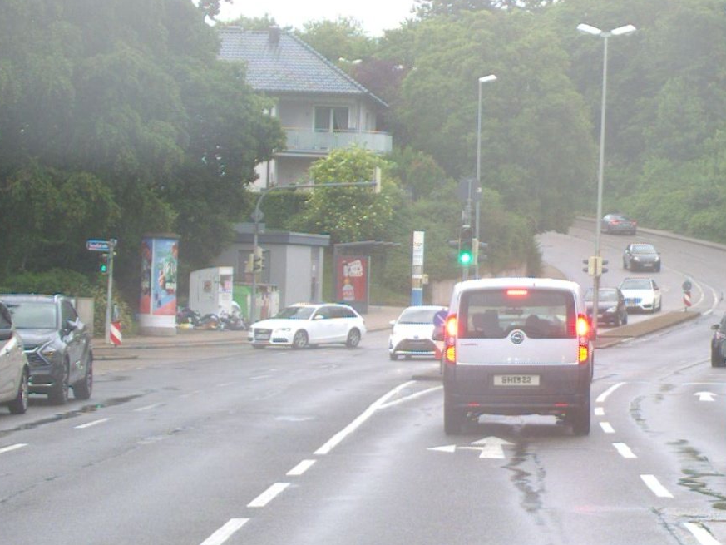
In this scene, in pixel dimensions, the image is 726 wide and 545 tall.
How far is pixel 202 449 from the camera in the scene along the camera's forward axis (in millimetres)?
29316

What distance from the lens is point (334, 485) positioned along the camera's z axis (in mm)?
23825

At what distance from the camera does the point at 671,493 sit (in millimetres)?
23058

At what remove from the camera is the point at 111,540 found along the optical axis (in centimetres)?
1833

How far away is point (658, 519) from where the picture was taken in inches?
794

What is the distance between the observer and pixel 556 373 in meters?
32.9

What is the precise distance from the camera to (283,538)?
60.5 ft

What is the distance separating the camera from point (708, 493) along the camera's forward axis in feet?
75.7
